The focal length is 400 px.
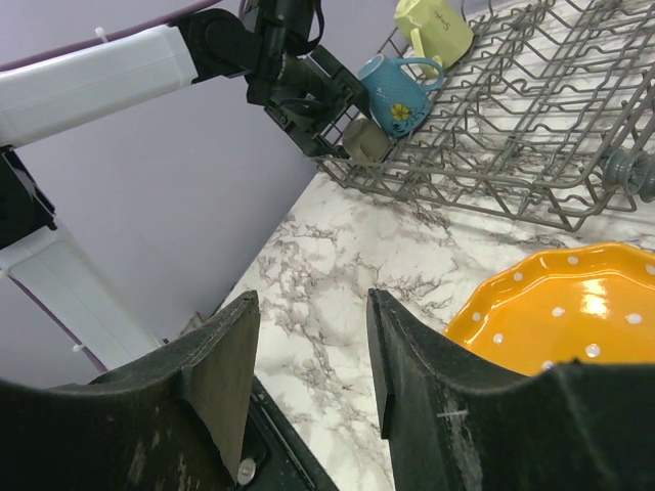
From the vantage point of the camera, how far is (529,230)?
0.396m

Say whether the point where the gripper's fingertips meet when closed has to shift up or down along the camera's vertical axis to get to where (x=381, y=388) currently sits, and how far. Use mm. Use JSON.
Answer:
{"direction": "down", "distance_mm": 25}

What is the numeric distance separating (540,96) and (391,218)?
0.764 feet

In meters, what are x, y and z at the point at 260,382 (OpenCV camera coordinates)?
(-0.095, 0.182, 0.544)

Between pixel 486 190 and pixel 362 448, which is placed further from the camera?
pixel 486 190

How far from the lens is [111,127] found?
627mm

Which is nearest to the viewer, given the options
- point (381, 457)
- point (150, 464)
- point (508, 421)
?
point (508, 421)

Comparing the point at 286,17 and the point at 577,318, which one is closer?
the point at 577,318

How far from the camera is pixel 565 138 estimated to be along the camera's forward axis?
1.343 ft

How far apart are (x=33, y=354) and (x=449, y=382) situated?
79.1 cm

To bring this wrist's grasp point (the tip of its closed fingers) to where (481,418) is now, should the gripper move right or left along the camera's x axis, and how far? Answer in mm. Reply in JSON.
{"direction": "right", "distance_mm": 24}

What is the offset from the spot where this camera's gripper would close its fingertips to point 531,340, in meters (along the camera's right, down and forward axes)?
(0.154, 0.048, 0.144)

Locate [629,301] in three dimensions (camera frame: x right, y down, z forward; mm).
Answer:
(197, 35, 260)

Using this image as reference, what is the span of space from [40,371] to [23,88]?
1.753 ft

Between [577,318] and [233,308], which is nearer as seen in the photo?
[233,308]

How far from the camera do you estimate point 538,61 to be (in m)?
0.518

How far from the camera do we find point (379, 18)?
81.7cm

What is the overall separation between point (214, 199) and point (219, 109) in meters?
0.159

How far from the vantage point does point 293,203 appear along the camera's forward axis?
32.12 inches

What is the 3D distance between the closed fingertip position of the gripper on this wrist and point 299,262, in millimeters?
495

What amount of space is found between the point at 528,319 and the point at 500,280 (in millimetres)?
38

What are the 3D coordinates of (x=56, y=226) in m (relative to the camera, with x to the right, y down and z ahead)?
(-0.250, -0.020, 0.362)

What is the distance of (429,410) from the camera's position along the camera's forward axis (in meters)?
0.065

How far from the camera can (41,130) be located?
1.112 ft

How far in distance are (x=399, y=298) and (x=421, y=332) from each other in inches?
14.44

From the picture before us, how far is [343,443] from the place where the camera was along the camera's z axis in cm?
40.6

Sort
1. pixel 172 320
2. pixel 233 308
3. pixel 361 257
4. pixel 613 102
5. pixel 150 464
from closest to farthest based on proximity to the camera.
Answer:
pixel 150 464, pixel 233 308, pixel 613 102, pixel 361 257, pixel 172 320
